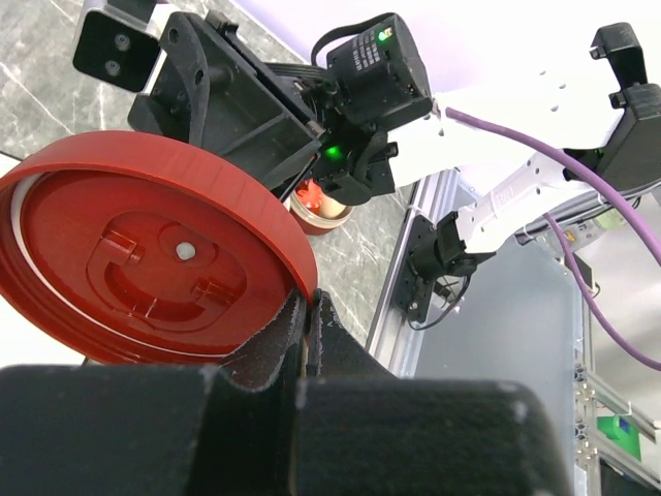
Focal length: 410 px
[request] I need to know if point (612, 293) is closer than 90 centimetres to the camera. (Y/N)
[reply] N
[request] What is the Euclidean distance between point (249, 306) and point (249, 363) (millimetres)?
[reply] 81 millimetres
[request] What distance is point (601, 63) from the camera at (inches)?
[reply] 12.0 inches
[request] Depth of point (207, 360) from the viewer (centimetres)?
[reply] 18.5 centimetres
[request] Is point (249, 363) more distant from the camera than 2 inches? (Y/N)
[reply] Y
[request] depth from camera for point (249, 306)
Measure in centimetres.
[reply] 16.0 centimetres
